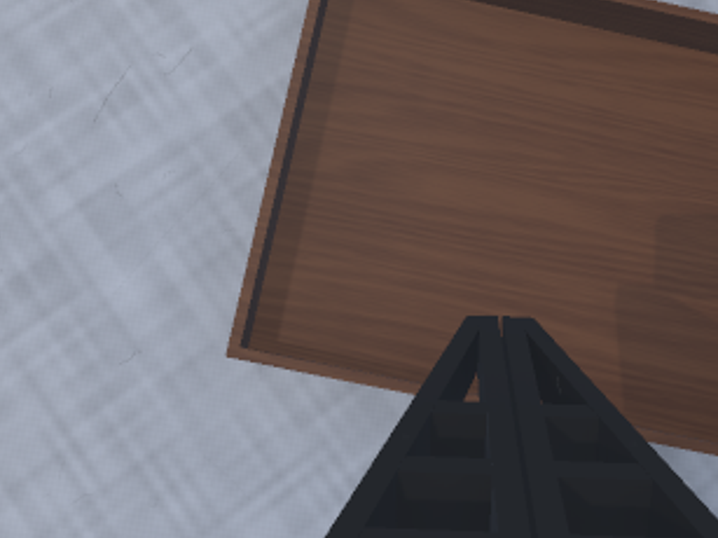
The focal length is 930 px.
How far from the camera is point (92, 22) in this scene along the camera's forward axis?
318mm

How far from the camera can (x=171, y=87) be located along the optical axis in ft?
1.039

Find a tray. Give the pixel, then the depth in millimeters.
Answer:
(560, 195), 312 millimeters

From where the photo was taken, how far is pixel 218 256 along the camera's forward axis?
0.312 m

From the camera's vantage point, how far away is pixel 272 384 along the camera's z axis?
30.8cm
